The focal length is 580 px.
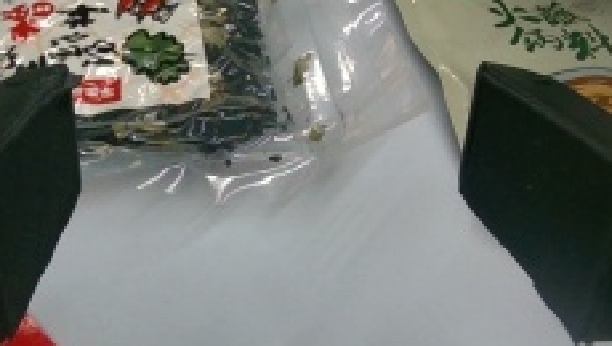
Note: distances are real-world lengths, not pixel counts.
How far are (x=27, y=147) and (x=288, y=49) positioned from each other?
17.9cm

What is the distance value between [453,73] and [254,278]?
0.130 metres

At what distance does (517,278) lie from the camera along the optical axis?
8.26 inches

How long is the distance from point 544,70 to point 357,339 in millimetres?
149

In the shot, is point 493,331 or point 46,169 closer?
point 46,169

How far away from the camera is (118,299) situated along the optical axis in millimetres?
186

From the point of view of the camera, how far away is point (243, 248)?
0.203 metres

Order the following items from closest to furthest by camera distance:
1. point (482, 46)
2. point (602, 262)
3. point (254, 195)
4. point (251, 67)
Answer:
point (602, 262)
point (254, 195)
point (251, 67)
point (482, 46)

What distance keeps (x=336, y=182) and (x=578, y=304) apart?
0.462 ft

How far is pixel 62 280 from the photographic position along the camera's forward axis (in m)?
0.187

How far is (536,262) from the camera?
0.095 m

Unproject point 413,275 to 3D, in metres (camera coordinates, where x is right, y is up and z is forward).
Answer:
(0.036, -0.034, 0.205)

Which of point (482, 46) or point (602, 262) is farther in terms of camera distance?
point (482, 46)

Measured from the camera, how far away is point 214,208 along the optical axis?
0.692ft

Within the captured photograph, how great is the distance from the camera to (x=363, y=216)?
217 mm

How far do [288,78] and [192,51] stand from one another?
0.042m

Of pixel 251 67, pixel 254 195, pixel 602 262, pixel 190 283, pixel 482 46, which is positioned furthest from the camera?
pixel 482 46

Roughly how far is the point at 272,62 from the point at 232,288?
0.101 meters

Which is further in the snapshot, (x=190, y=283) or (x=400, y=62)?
(x=400, y=62)

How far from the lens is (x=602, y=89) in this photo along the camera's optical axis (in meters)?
0.254

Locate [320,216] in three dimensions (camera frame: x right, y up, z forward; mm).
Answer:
(4, -16, 214)

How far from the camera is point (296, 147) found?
21.5 cm

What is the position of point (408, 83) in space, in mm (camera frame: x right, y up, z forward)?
(44, 40, 262)
